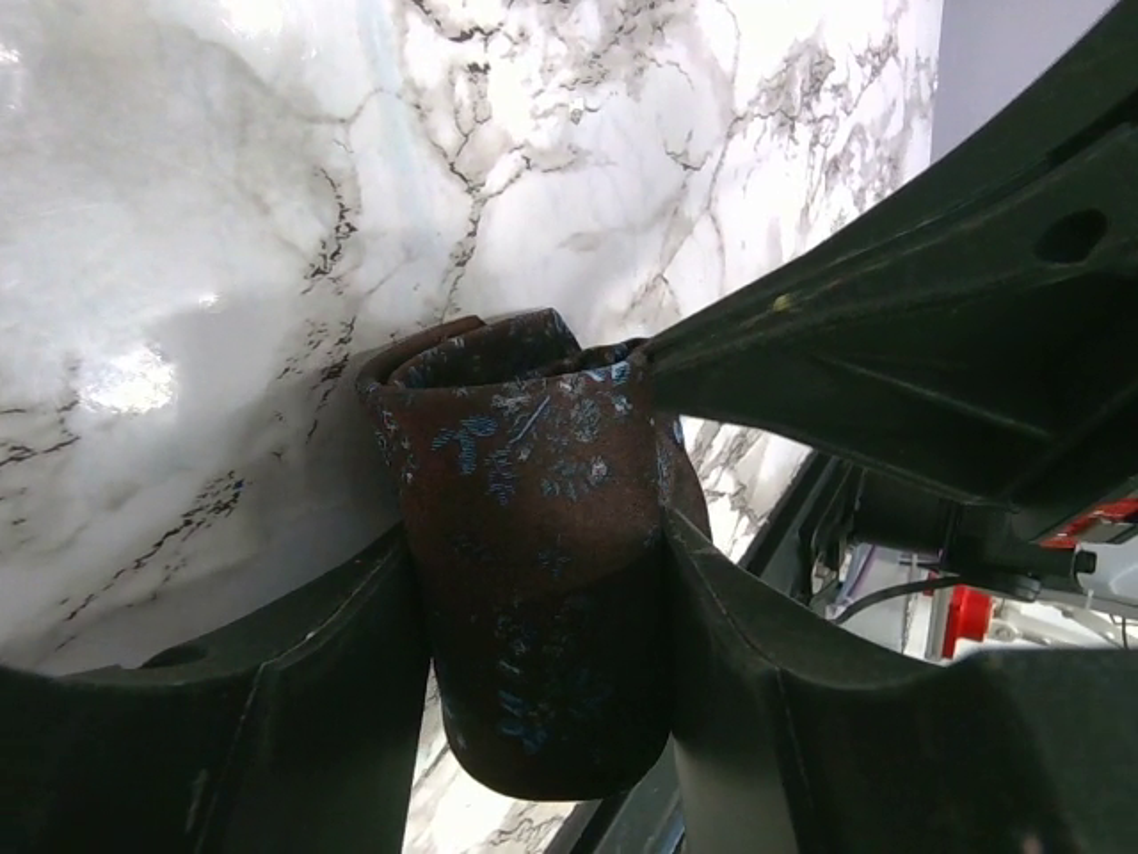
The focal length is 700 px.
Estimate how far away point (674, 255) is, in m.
0.23
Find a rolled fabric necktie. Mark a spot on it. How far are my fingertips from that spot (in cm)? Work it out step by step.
Where the fingertips would meet: at (543, 523), depth ≈ 14.9 cm
Rolled fabric necktie: at (534, 588), depth ≈ 11.3 cm
Ahead = object depth - fingertip depth = 11.3 - 14.9 = -3.6 cm
Right of the fingertips ≈ 0.0 cm
Down from the fingertips ≈ 0.6 cm
Total distance = √(ahead² + right² + down²) = √((-3.6)² + 0.0² + 0.6²) = 3.6 cm
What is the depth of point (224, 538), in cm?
11.8
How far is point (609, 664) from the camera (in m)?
0.12
